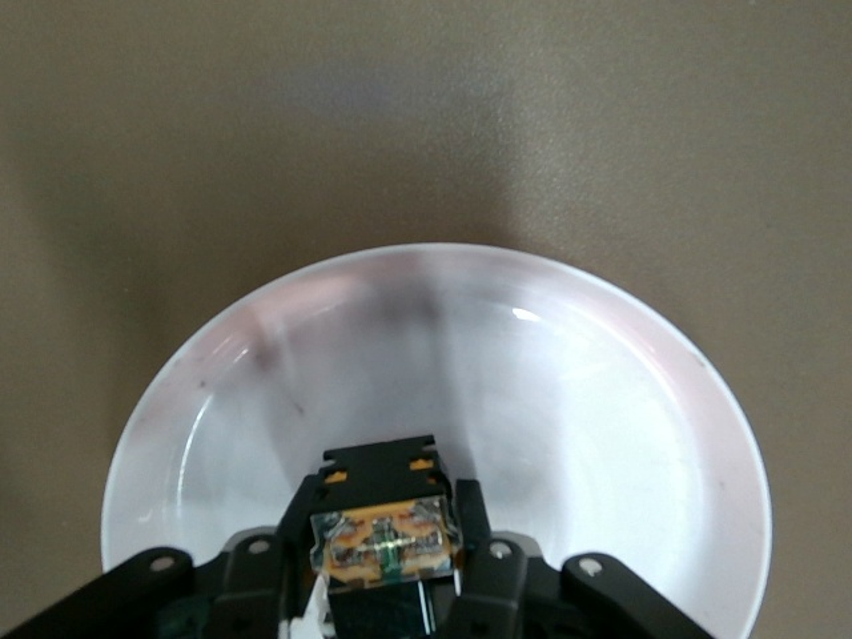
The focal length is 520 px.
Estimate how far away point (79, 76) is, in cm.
12.7
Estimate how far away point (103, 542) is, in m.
0.14
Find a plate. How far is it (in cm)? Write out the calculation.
Pixel: (605, 439)
Edges: (146, 390), (761, 460)
Apparent size = sqrt((761 - 146)^2 + (460 - 390)^2) = 619 px
True size ≈ 16.3 cm
Depth = focal length * true size / apparent size = 520 * 16.3 / 619 = 13.7 cm
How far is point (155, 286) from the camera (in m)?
0.14
